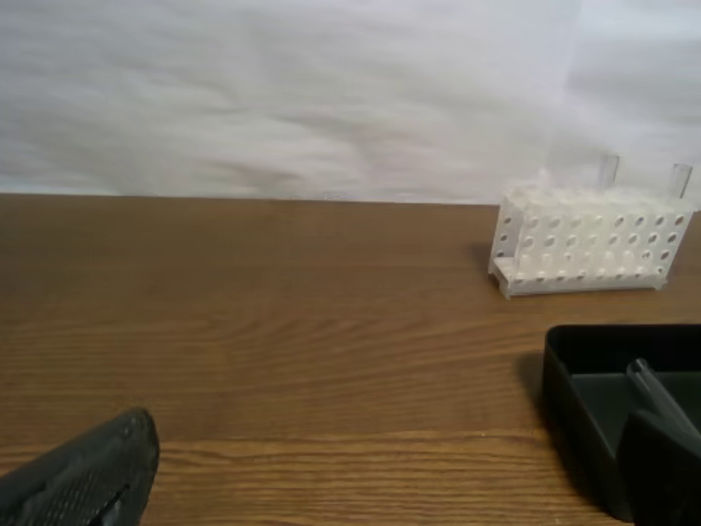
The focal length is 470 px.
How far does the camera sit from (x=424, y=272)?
19.19 inches

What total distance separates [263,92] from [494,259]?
0.33m

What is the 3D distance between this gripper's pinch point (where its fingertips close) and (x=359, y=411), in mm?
240

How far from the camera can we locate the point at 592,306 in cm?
44.0

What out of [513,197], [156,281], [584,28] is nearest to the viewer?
[513,197]

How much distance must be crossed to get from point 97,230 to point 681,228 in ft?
2.01

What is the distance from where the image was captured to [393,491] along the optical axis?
275 mm

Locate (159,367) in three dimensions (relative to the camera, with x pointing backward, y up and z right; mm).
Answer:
(-362, -78, -141)

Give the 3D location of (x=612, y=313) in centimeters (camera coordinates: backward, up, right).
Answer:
(-43.1, -4.8, 24.9)

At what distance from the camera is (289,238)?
1.777 feet

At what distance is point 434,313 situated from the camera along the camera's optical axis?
16.77 inches

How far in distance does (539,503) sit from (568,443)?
5.4 cm

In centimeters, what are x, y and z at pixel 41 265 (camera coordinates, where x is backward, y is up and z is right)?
(-48.3, -0.2, -30.1)

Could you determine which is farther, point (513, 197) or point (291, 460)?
point (513, 197)

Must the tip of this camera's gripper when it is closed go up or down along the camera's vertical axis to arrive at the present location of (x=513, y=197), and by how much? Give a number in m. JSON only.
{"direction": "up", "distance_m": 0.097}

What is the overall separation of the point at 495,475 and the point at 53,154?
2.023ft

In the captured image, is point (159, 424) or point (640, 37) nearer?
point (159, 424)

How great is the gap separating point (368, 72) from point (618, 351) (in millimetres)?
403

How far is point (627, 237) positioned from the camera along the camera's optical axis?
429 millimetres

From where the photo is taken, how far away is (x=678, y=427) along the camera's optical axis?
0.30 m

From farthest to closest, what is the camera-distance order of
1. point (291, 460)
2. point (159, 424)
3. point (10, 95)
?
point (10, 95) > point (159, 424) > point (291, 460)

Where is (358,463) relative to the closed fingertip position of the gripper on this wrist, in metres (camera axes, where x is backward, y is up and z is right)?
(-0.195, -0.088, -0.002)

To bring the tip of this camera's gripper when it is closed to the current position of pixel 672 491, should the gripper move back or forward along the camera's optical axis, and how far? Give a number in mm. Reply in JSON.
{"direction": "back", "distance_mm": 23}

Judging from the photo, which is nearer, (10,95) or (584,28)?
(584,28)

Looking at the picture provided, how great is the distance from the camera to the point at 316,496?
272mm

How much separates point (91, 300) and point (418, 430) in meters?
0.31

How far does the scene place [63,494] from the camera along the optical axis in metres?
0.08
